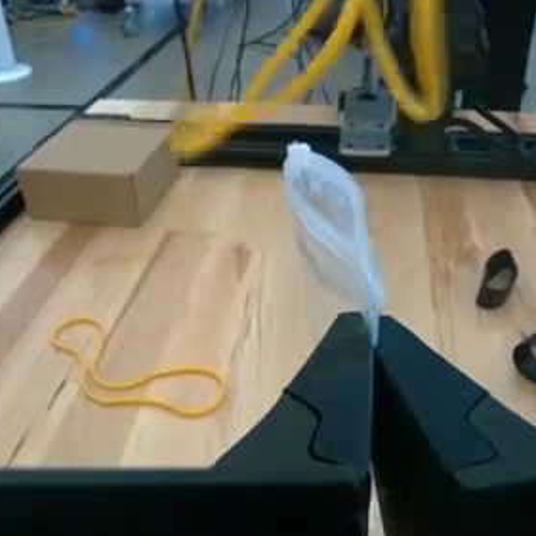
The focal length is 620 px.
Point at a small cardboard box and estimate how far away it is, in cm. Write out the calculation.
Position in the image: (98, 178)
Endpoints: (20, 166), (174, 177)
Span in the image = √((174 − 20)² + (177 − 166)²) = 154 px
Real span ≈ 13.2 cm
Distance = focal length × real span / span in the image = 620 × 13.2 / 154 = 53.1 cm
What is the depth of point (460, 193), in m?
0.586
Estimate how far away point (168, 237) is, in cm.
51.9
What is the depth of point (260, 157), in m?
0.624
